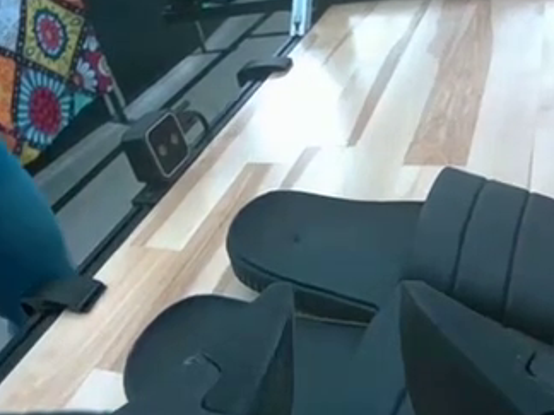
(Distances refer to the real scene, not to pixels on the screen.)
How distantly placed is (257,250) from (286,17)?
1.922 feet

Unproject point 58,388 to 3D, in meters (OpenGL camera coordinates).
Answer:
(-0.122, -0.102, -0.313)

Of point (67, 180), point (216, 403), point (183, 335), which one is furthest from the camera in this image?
point (67, 180)

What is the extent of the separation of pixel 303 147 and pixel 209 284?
0.17m

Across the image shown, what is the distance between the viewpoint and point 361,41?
2.111 feet

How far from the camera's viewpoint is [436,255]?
0.783 ft

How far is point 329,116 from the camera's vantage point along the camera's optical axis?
19.89 inches

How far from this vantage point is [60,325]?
0.36 metres

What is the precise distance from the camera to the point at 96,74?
264.9 cm

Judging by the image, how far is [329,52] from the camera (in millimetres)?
643

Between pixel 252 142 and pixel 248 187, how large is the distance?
2.87 inches

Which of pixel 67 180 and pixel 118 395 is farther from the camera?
pixel 67 180

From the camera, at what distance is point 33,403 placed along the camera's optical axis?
1.011ft

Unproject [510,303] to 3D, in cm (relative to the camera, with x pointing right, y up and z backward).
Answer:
(9.6, -3.9, -22.4)

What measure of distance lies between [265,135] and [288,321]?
428 millimetres

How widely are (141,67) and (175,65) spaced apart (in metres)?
0.31

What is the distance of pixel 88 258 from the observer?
0.41 metres

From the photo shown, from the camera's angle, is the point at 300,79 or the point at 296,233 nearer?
the point at 296,233

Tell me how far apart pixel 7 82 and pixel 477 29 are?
211.7cm

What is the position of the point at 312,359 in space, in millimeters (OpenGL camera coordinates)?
(16, -69, -248)

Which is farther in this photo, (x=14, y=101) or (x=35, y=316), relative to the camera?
(x=14, y=101)

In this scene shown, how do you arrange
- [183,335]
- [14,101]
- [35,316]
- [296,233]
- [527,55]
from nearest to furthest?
[183,335] → [296,233] → [35,316] → [527,55] → [14,101]

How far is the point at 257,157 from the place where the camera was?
18.66 inches
